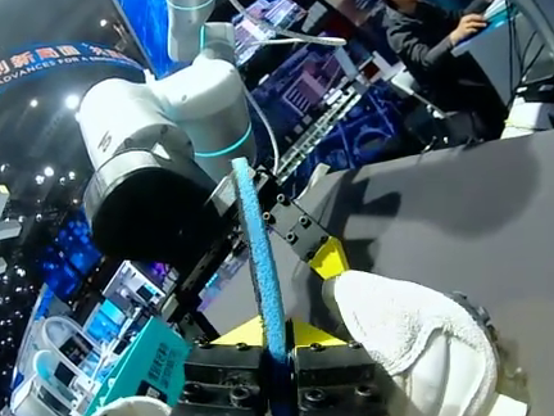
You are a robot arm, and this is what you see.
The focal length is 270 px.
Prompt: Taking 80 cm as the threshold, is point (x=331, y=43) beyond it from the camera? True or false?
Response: false

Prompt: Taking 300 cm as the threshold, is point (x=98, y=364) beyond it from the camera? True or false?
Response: true

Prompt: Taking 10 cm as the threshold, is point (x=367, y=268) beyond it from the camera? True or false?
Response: true

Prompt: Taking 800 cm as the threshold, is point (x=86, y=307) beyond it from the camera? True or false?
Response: false

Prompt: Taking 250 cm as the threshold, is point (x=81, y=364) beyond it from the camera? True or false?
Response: true

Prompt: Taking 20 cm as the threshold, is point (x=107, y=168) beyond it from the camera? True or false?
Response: false

